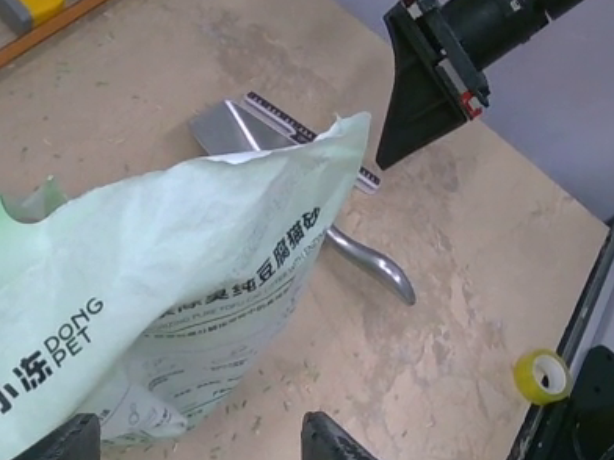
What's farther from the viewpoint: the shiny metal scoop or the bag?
Of the shiny metal scoop and the bag, the camera is farther from the shiny metal scoop.
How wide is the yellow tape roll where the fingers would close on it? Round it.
A grasp on the yellow tape roll requires a jaw opening of about 2 inches.
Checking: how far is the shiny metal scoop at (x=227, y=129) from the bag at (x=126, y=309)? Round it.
The distance from the shiny metal scoop at (x=227, y=129) to the bag at (x=126, y=309) is 12 inches.
